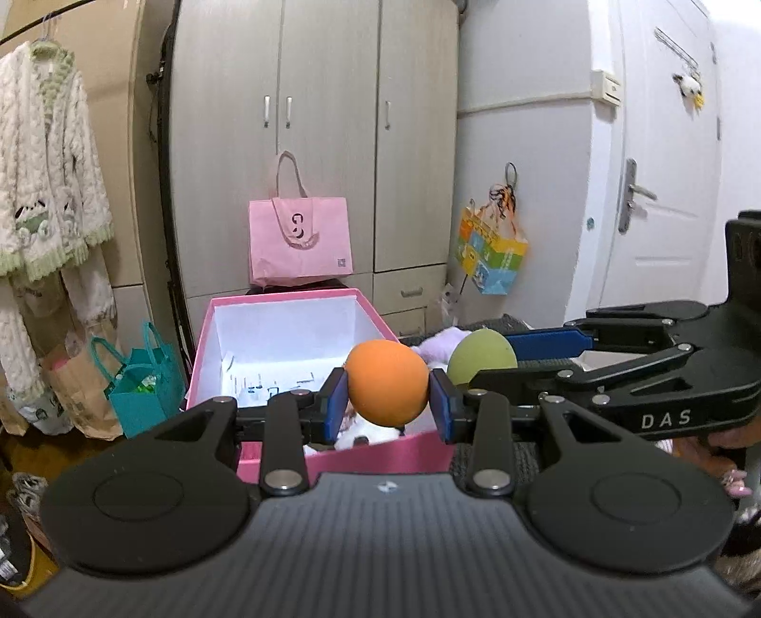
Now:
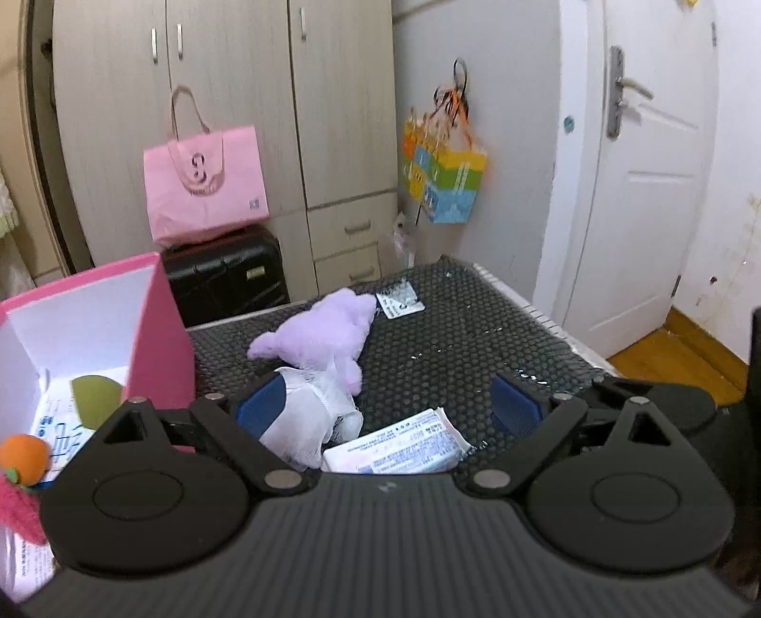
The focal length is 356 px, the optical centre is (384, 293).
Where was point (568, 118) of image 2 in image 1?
[590, 219]
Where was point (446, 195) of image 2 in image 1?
[494, 272]
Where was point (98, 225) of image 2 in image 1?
[194, 255]
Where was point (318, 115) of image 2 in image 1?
[392, 195]
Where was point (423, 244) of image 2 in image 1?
[464, 311]
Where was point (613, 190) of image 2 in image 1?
[621, 273]
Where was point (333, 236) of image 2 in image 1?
[391, 297]
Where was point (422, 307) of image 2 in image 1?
hidden
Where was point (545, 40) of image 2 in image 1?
[579, 158]
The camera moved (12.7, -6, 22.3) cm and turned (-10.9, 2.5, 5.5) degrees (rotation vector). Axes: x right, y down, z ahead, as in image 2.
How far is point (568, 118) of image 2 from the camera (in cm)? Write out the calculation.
In image 1: (590, 219)
Lens distortion: too large to triangulate
Depth by eye ≈ 57.7 cm
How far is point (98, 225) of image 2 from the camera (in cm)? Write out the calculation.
In image 1: (194, 255)
Lens distortion: too large to triangulate
Depth by eye ≈ 74.8 cm
